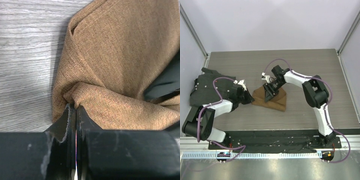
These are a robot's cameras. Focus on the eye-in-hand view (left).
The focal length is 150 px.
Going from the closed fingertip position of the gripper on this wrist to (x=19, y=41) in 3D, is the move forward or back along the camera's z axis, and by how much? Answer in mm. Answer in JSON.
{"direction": "back", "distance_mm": 25}

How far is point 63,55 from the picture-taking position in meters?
0.140

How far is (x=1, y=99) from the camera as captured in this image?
0.122m

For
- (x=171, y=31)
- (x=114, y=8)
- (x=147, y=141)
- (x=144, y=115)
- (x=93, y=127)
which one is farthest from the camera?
(x=171, y=31)

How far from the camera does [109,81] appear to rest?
7.31 inches

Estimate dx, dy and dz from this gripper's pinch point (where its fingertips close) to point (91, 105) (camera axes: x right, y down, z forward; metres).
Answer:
(0.016, -0.003, 0.006)

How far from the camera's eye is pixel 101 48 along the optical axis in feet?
0.566

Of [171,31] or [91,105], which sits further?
[171,31]

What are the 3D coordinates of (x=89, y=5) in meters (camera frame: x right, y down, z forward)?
(-0.001, -0.089, 0.155)

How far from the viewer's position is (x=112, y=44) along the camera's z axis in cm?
18.0

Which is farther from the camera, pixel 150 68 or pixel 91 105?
pixel 150 68

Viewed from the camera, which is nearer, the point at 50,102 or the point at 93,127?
the point at 93,127

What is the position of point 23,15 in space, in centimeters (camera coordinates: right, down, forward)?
(-5.7, -6.4, 12.2)

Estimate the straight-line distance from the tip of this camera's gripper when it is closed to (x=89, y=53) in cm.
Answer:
6.3

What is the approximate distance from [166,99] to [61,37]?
0.634 ft

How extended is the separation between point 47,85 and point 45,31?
0.051 meters

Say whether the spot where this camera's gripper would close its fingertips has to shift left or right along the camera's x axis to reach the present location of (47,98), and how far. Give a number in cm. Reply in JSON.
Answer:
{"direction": "left", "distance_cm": 2.9}

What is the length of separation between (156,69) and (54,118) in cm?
15.5

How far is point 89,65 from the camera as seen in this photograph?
0.167 m

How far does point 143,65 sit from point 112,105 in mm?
84

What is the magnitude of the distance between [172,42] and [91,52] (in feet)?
0.439

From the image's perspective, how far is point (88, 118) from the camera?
4.14 inches

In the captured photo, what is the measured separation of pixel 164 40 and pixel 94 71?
0.123 metres

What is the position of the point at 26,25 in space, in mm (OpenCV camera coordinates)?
(-56, -56, 124)

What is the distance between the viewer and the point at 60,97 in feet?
0.478

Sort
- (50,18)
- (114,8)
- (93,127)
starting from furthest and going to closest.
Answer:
(114,8), (50,18), (93,127)

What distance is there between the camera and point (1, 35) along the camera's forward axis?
0.377 ft
